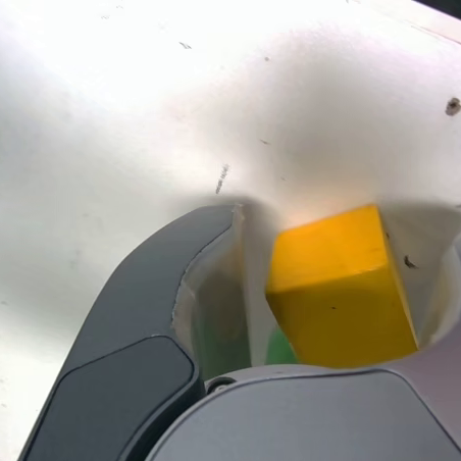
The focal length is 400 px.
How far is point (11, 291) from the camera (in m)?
0.213
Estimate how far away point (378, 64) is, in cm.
12.3
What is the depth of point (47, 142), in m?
0.160
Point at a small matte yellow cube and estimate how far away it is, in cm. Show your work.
Location: (336, 295)
Endpoints: (274, 315), (397, 277)
Apparent size = sqrt((397 - 274)^2 + (315 - 277)^2) = 129 px
Real size ≈ 4.2 cm
Distance from the camera = focal length * real size / apparent size = 400 * 4.2 / 129 = 13.0 cm
